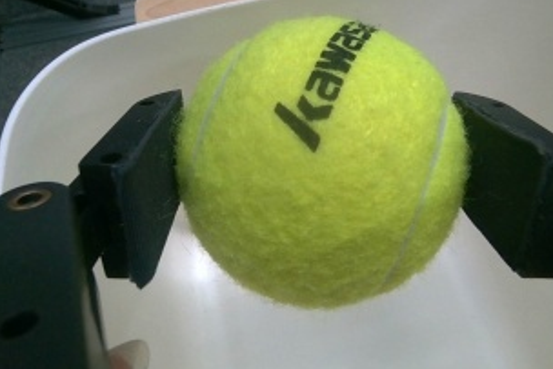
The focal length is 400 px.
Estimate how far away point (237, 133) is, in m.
0.081
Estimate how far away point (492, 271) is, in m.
0.211
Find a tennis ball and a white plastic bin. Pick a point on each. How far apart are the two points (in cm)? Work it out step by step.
Tennis ball: at (321, 148), depth ≈ 7.5 cm
White plastic bin: at (524, 46), depth ≈ 14.2 cm
Offset in the image plane ≈ 8.8 cm
Depth offset = 14.2 − 7.5 = 6.7 cm
Distance = √(offset in the image plane² + depth offset²) = √(8.8² + 6.7²) = 11.1 cm
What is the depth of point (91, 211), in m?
0.076
